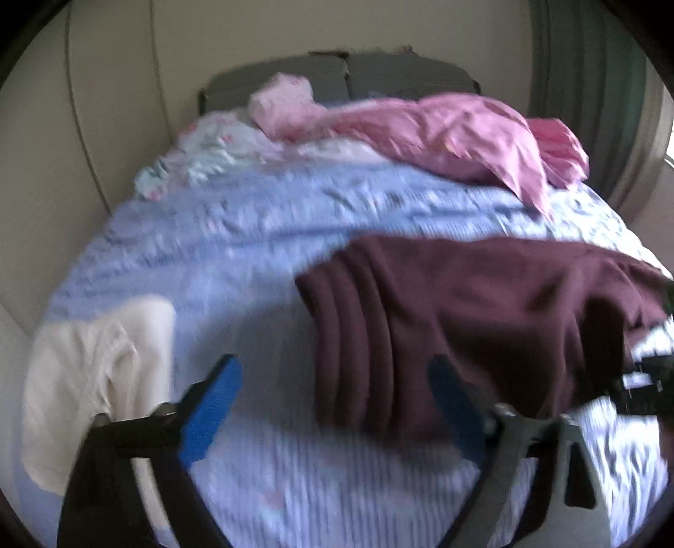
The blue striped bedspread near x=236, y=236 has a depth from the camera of 36.0 centimeters.
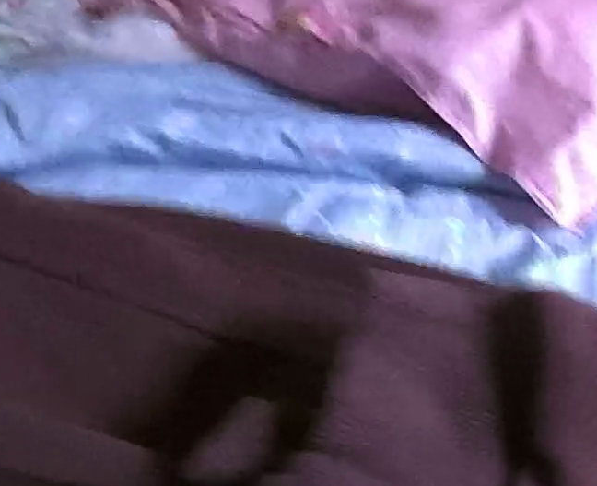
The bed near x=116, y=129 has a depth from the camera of 39.6 centimeters.
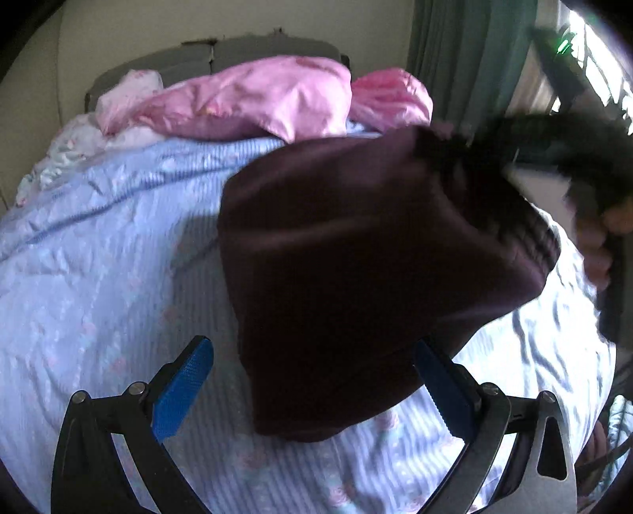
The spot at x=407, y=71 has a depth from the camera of 146.9 centimeters.
